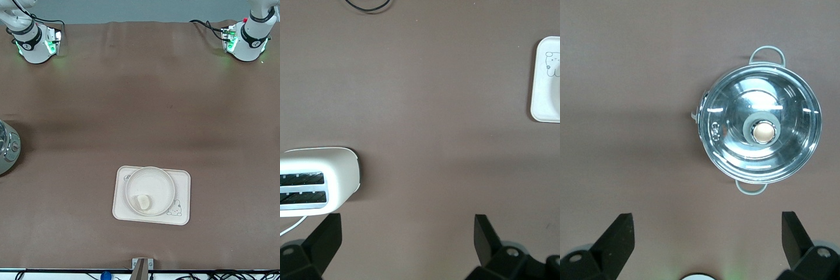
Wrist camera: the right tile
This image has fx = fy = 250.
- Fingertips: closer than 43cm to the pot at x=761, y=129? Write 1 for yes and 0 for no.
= 1
